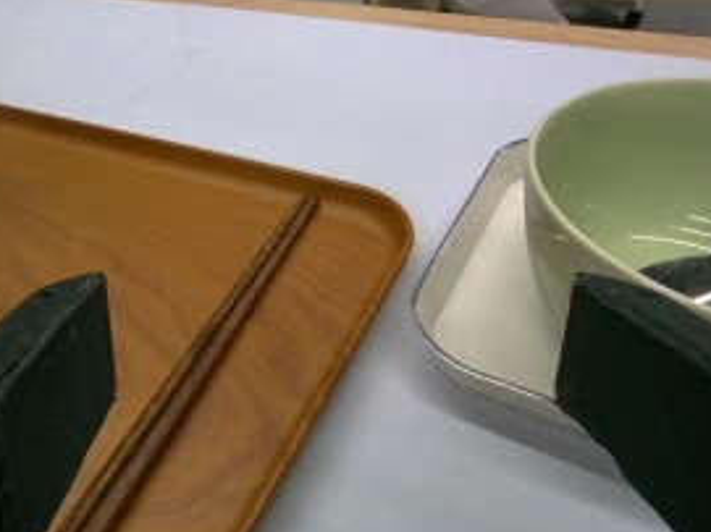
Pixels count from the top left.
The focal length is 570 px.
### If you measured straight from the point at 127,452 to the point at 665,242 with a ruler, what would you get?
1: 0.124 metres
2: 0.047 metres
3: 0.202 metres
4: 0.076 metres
3

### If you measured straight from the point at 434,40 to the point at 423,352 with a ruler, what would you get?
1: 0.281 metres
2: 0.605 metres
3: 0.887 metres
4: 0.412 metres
1

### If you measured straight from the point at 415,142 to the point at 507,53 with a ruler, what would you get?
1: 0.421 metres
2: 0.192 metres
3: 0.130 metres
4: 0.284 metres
3

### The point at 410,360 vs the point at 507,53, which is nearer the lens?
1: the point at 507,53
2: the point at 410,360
2

